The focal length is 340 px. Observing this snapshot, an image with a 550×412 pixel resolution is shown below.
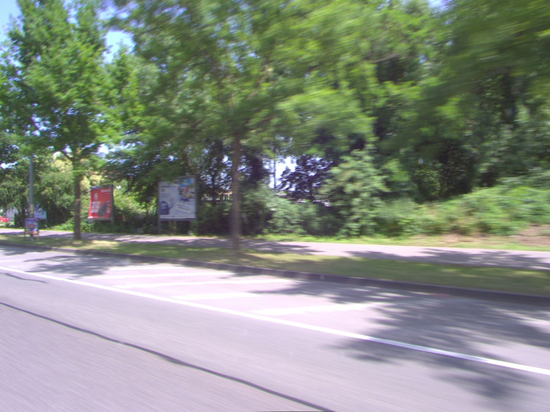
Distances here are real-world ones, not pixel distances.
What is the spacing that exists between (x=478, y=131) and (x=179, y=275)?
15623mm

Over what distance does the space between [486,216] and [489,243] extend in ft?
4.94

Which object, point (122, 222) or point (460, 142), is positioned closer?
point (460, 142)

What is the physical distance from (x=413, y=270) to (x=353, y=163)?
7722mm

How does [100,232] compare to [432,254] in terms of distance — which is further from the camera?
[100,232]

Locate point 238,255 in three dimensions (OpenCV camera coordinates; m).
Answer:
(-1.15, 1.52, 10.66)

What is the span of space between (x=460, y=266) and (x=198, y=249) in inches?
356

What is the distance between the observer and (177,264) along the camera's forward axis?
34.4 feet

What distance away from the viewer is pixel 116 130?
15498 millimetres

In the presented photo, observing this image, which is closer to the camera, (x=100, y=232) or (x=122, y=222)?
(x=100, y=232)

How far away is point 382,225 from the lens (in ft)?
46.8

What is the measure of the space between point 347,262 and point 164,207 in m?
17.2

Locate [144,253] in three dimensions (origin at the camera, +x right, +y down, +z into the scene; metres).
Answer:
(-4.48, 1.59, 11.88)

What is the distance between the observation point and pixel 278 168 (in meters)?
29.2

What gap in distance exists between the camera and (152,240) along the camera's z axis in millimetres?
17567

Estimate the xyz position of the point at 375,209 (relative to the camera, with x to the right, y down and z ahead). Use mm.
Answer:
(4458, 170, 14727)

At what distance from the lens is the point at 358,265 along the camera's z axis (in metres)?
8.90

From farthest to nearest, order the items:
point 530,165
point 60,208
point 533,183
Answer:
point 60,208
point 530,165
point 533,183

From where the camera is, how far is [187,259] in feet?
34.5

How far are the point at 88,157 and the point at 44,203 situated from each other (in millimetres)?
25138

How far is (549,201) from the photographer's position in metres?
12.5

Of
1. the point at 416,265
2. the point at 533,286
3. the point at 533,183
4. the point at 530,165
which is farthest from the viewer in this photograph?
the point at 530,165

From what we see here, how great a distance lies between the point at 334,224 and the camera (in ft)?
50.1
